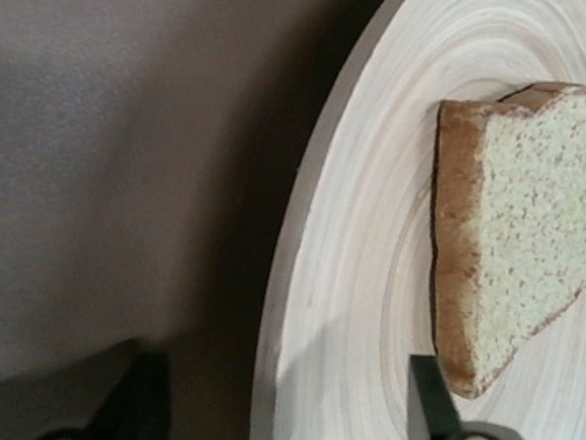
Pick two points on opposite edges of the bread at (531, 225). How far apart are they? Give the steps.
Actual span ≈ 11.1 cm
Endpoints: (531, 87), (531, 335)
Span in the image = 335 − 87 = 248 px
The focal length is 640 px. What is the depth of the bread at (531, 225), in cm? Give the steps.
Distance from the camera = focal length × actual span / span in the image = 640 × 11.1 / 248 = 28.6 cm
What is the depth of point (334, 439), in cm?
19.6
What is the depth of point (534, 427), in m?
0.33
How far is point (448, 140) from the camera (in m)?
0.23
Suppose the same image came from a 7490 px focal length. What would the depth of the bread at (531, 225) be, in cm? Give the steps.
Distance from the camera = focal length × actual span / span in the image = 7490 × 11.1 / 248 = 335.2 cm
